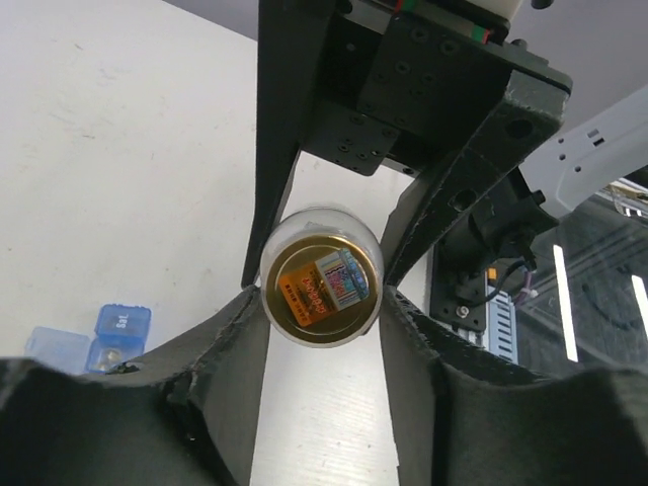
which is deeper pixel (342, 112) or pixel (220, 438)
Reply in plain English.
Pixel (342, 112) is the farther one.
Pixel (171, 372) and pixel (247, 355): how much farther off is the second one in millimeters? Reply in plain English.
Something like 38 mm.
What's the z-distance of pixel (383, 419) from the camera in millimeters? Reply in plain English.
It's about 375 mm away.
What's farther from the viewpoint: pixel (53, 327) or pixel (153, 434)? Reply in plain English.
The more distant is pixel (53, 327).
What's the as-the-crow-flies distance from pixel (247, 355) to pixel (53, 327) in millimeters? Reply in plain English.
It's about 305 mm.
What's the length of the vector from pixel (342, 112) to pixel (171, 372) in millimeters? Reply in plain English.
Around 130 mm.
